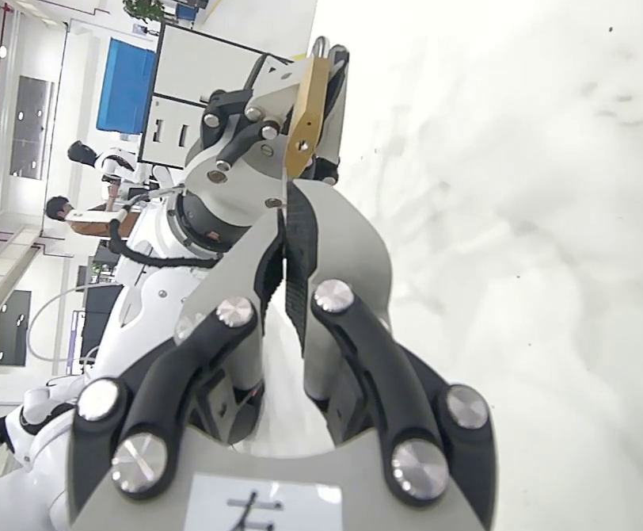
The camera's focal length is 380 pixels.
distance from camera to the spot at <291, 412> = 0.521 meters
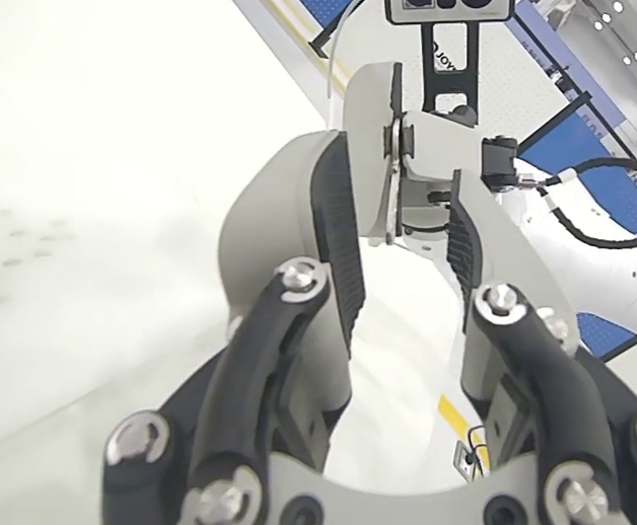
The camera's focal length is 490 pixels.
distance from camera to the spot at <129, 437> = 0.084 meters
